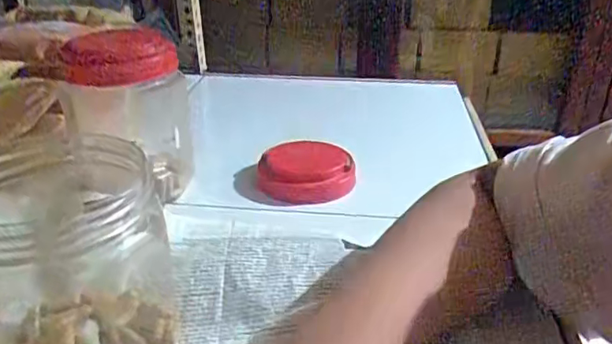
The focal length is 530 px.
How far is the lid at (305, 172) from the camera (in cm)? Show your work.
Edges: (256, 172), (355, 172)
Actual size: about 9.8 cm
Size in pixels = 355 - 256 = 99 px
Distance = focal length * actual size / size in pixels = 530 * 9.8 / 99 = 52.5 cm
